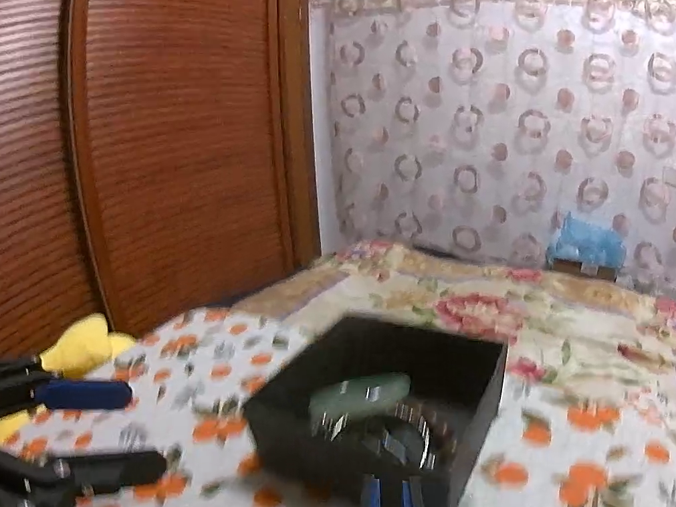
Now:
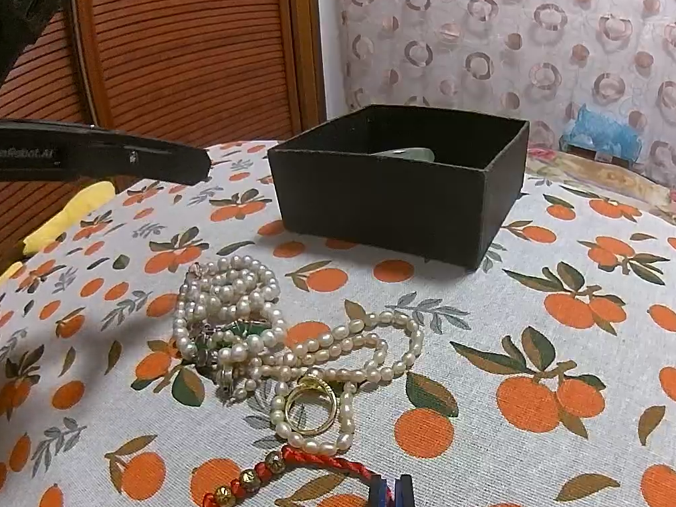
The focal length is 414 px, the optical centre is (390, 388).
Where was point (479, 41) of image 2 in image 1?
[466, 152]
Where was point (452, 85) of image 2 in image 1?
[441, 200]
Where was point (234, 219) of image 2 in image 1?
[216, 443]
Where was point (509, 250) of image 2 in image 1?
[479, 505]
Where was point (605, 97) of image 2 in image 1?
[589, 203]
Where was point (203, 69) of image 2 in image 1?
[196, 192]
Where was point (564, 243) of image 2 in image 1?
[535, 484]
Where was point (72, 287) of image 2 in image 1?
hidden
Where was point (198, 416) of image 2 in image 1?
out of view
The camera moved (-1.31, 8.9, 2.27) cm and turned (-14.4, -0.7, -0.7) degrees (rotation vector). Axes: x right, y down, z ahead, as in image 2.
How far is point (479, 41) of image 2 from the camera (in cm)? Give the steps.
Match in image 1: (466, 152)
Lens distortion: too large to triangulate
Depth by eye ≈ 142.3 cm
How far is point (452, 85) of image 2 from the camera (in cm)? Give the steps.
Match in image 1: (441, 200)
Lens distortion: too large to triangulate
Depth by eye ≈ 166.1 cm
